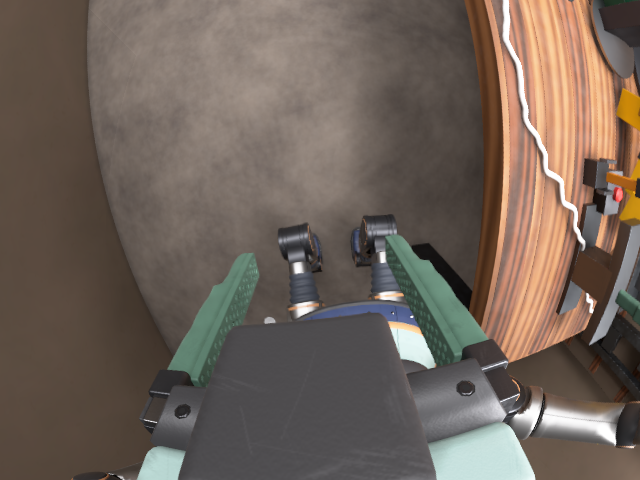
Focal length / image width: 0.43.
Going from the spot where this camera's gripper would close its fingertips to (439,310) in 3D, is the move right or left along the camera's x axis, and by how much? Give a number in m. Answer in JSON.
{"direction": "right", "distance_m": 0.044}

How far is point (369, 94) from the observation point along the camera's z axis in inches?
42.54

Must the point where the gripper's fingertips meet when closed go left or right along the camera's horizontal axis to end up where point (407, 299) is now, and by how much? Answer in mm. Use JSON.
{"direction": "right", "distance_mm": 41}

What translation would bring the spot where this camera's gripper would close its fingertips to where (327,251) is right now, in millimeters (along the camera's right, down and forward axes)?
(37, 47, 1194)

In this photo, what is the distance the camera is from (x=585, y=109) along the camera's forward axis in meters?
0.39

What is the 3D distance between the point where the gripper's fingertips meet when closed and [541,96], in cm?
62.9

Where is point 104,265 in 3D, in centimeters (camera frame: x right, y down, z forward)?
(-117.3, 13.9, 115.8)

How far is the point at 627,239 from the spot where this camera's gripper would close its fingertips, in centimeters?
73.9

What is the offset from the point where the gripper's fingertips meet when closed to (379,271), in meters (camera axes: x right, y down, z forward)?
(0.184, 0.088, 0.661)

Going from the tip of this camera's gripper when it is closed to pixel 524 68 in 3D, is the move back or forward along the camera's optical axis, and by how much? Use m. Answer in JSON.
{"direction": "forward", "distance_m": 0.209}

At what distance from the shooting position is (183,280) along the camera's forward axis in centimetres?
141.9

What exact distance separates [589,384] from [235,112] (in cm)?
316.5

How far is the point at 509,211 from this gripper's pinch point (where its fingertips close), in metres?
0.54

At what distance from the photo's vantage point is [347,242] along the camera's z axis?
53.00 inches

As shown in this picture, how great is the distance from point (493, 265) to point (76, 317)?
162.9cm

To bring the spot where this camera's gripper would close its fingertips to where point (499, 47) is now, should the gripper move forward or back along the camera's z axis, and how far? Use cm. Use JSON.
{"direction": "forward", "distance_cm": 19.9}

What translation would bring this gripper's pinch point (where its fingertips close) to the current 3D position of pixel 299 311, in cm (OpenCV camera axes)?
(-6.1, 20.3, 62.4)

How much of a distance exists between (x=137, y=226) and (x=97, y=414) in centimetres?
104.7

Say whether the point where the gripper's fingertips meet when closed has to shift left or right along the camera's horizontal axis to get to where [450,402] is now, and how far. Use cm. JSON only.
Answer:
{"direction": "right", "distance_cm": 2.8}

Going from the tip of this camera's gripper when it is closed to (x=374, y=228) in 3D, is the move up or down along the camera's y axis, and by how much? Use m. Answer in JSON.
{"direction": "up", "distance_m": 0.047}
